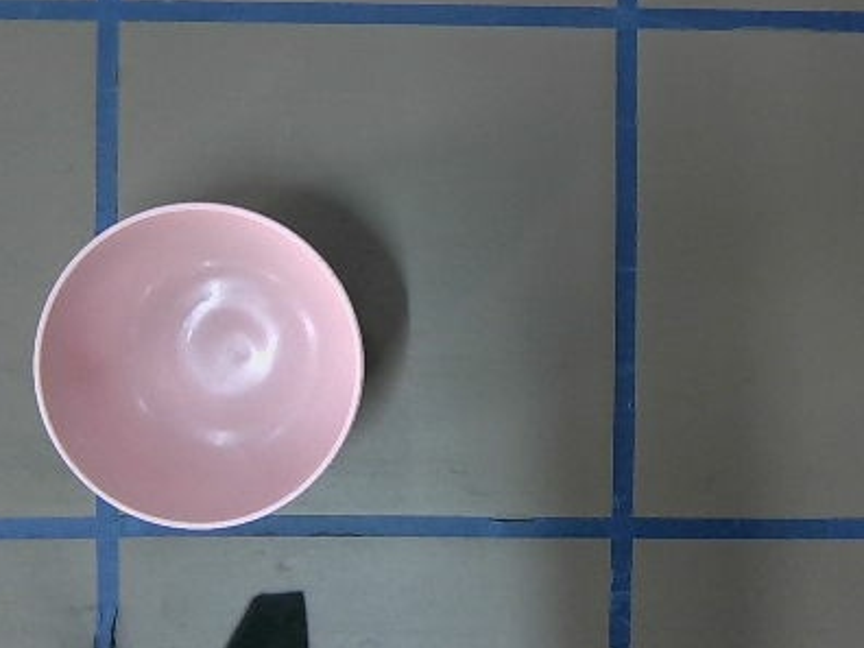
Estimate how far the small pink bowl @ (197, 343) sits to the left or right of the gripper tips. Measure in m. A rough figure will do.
left: 0.17
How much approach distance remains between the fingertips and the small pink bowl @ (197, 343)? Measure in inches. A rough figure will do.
12
